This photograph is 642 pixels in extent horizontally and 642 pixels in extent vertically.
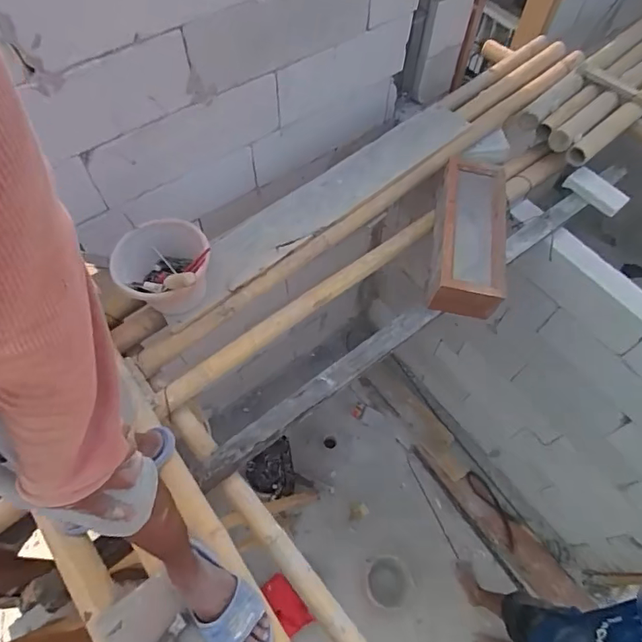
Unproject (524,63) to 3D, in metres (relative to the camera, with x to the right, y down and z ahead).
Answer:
(0.717, -0.908, 1.654)

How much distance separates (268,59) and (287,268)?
1.840ft

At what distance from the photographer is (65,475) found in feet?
1.334

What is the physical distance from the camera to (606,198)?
4.810ft

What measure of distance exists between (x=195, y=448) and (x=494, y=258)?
94.7 cm

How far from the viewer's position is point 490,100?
1.596 m

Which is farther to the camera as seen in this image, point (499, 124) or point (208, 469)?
point (499, 124)

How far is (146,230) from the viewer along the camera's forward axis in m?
1.160

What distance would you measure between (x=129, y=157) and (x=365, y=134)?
2.853ft

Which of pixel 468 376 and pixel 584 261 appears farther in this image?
pixel 468 376

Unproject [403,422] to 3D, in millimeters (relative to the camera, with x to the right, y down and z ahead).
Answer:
(473, 583, 2704)

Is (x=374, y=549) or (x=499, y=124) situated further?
(x=374, y=549)

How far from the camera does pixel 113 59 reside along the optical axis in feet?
3.447

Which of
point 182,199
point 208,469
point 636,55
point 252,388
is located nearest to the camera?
point 208,469

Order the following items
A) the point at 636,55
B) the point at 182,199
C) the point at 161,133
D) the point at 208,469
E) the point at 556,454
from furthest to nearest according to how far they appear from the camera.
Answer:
the point at 556,454
the point at 636,55
the point at 182,199
the point at 161,133
the point at 208,469

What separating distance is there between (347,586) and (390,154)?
84.97 inches

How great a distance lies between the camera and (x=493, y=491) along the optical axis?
2.406 m

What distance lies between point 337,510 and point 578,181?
78.49 inches

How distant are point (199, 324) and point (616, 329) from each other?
49.87 inches

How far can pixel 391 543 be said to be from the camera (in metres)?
2.520

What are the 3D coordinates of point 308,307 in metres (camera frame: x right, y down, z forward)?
(-0.034, -0.038, 1.325)

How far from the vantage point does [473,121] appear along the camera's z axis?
1546 millimetres

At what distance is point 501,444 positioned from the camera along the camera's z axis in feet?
7.824
